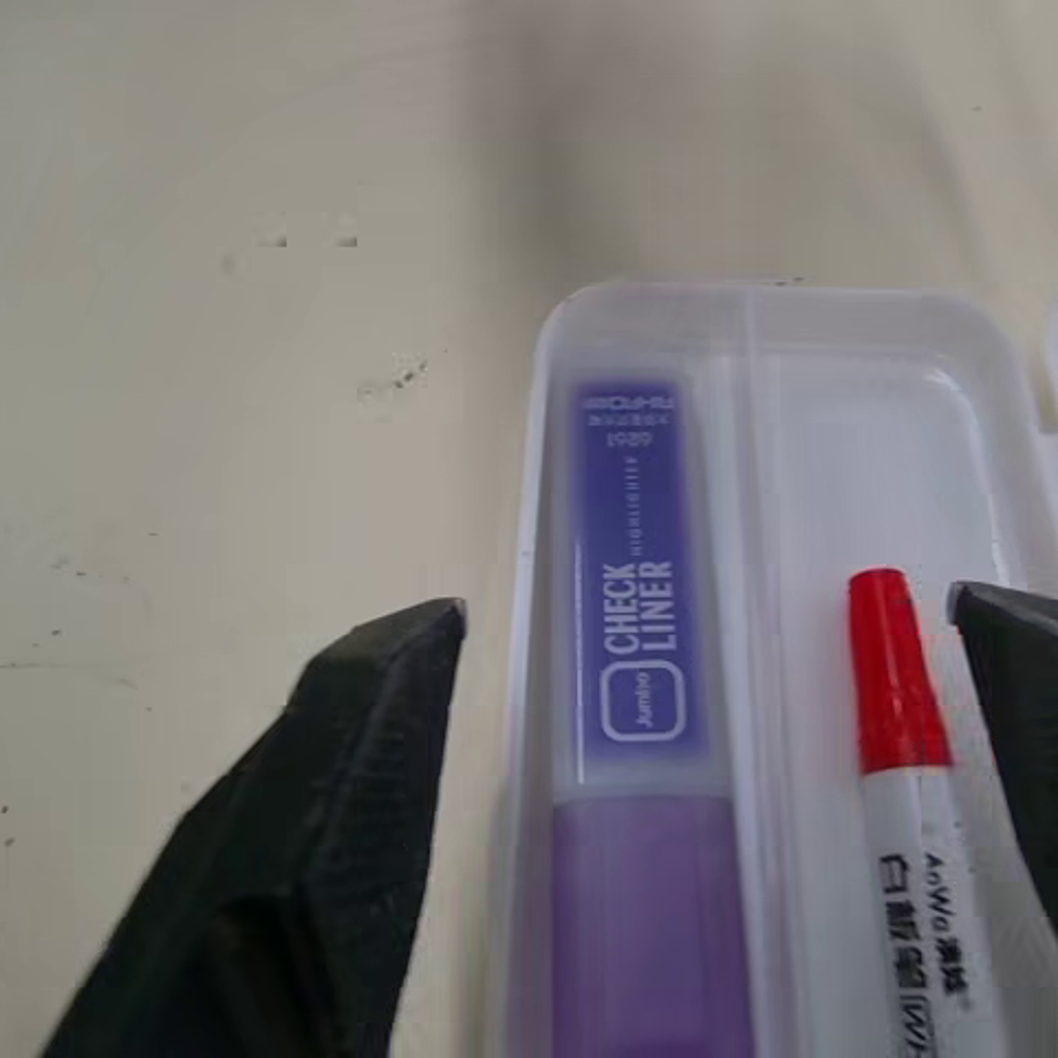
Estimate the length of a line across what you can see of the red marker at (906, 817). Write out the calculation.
Physical size ≈ 1.3 cm
Opposite edges: (868, 822), (955, 811)
Size in pixels = √((955 - 868)² + (822 - 811)²) = 88 px
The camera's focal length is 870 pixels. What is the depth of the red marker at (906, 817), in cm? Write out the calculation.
Distance from the camera = focal length × physical size / size in pixels = 870 × 1.3 / 88 = 12.9 cm
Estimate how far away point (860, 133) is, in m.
0.21
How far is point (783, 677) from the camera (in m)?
0.15
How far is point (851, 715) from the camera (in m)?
0.14
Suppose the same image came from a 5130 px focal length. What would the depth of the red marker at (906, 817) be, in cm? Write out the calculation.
Distance from the camera = focal length × physical size / size in pixels = 5130 × 1.3 / 88 = 75.8 cm
